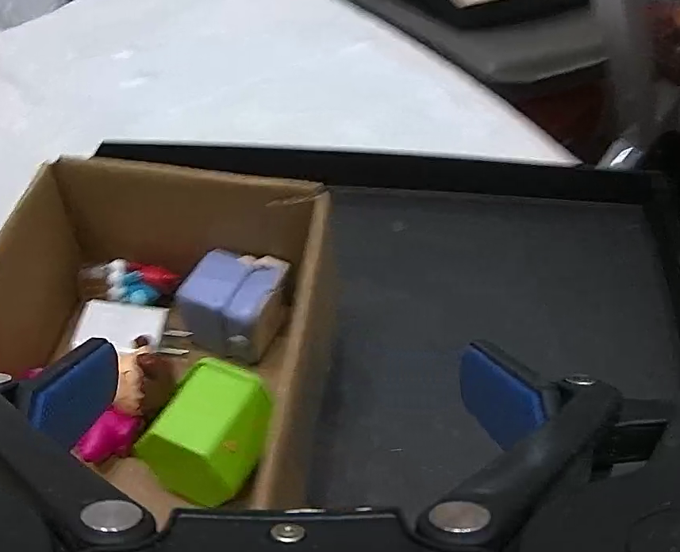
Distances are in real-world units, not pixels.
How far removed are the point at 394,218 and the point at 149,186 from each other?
175mm

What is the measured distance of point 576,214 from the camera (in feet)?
1.330

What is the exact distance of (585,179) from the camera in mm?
397

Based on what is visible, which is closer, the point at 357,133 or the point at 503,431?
the point at 503,431

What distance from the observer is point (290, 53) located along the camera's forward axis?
1.800ft

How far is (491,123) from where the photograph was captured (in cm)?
47.3

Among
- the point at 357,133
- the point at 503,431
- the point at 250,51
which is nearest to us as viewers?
the point at 503,431

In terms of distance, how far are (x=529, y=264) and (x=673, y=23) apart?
37.3 centimetres

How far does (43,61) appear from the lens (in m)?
0.557

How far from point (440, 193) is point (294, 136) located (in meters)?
0.133

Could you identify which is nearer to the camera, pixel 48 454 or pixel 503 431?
pixel 48 454

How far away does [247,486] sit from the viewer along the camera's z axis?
0.268 metres

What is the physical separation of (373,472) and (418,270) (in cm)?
13.6

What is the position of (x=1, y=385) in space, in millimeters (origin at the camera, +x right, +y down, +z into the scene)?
(-57, 20, 88)

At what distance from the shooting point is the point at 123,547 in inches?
2.12

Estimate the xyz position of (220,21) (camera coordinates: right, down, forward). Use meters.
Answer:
(-0.128, -0.276, 0.594)

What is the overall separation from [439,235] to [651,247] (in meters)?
0.159

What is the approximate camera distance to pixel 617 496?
6.1cm

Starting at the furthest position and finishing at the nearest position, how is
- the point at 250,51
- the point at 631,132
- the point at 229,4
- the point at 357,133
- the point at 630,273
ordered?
the point at 631,132
the point at 229,4
the point at 250,51
the point at 357,133
the point at 630,273

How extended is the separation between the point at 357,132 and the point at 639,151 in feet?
1.490

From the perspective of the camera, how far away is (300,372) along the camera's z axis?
23.4 cm

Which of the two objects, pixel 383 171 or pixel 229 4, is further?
pixel 229 4

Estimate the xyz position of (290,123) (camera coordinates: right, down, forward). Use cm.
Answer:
(-4.0, -12.6, 47.9)
